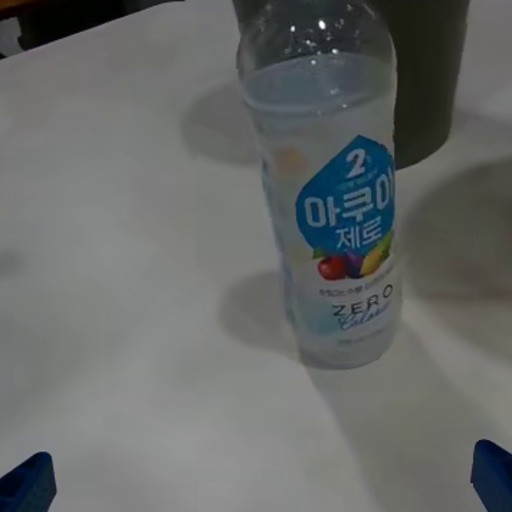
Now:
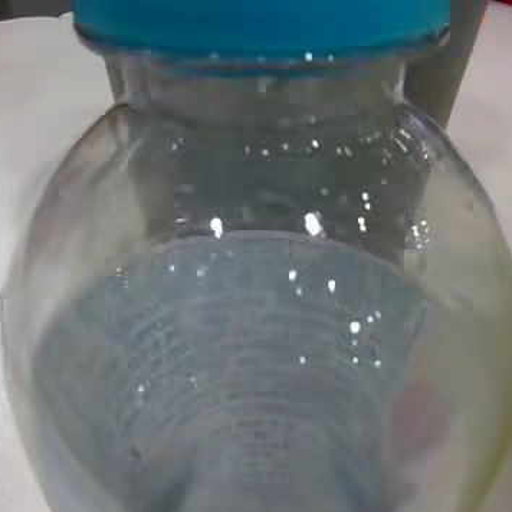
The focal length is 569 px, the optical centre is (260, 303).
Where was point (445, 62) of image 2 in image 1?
out of view
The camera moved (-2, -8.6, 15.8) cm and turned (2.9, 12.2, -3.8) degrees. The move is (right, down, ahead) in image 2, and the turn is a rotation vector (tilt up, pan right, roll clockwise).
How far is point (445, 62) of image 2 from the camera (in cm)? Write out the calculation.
Match in image 1: out of view, so can't triangulate
Estimated depth ≈ 21.7 cm
